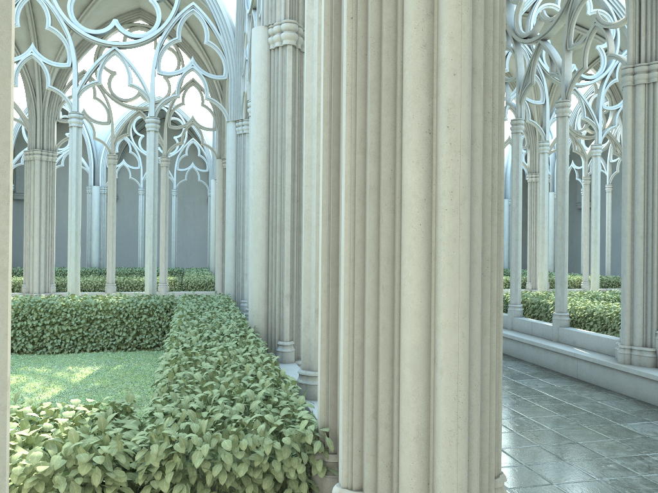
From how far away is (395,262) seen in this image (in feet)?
7.18

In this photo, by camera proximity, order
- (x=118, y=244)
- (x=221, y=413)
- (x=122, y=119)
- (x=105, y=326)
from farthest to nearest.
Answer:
1. (x=118, y=244)
2. (x=122, y=119)
3. (x=105, y=326)
4. (x=221, y=413)

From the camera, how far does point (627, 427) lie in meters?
5.69

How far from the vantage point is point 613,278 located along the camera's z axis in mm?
18563

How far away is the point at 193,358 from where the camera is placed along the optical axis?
459 centimetres

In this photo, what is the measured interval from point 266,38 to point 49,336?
231 inches

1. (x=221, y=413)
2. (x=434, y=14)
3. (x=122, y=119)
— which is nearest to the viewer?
(x=434, y=14)

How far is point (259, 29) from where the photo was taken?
234 inches

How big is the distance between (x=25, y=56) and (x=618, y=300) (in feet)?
38.6

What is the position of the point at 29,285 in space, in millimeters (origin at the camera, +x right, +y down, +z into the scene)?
(-7272, 943, 13824)

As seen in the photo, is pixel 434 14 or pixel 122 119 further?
pixel 122 119

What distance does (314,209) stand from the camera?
4.42 metres

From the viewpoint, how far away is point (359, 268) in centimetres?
225

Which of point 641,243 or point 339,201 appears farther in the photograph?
point 641,243

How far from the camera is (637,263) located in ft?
23.0

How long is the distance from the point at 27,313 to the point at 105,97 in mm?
7448

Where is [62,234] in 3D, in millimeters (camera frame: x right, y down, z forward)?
(-12059, -538, 25800)

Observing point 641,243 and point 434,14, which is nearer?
point 434,14

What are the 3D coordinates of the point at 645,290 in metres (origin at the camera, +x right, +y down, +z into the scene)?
(3.88, 0.54, 6.98)

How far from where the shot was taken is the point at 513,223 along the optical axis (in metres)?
10.0

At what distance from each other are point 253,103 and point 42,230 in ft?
32.9

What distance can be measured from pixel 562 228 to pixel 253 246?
5193 millimetres

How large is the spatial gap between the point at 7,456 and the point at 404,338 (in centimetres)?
147
